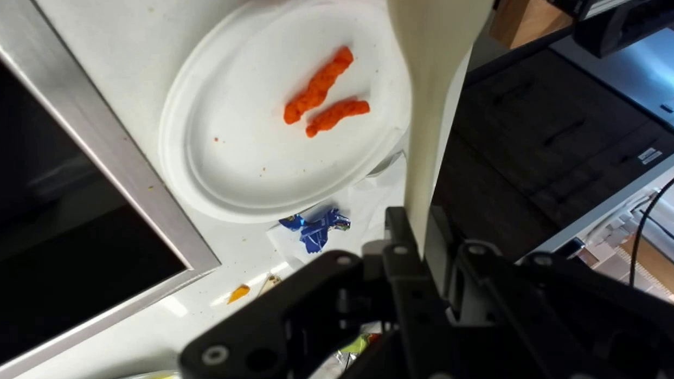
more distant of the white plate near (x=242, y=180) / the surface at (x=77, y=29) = white plate near (x=242, y=180)
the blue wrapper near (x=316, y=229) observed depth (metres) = 0.284
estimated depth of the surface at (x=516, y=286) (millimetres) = 101
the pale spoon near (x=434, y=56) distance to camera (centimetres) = 14.0
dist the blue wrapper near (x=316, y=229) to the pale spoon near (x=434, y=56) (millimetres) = 170
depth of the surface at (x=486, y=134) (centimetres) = 160.8
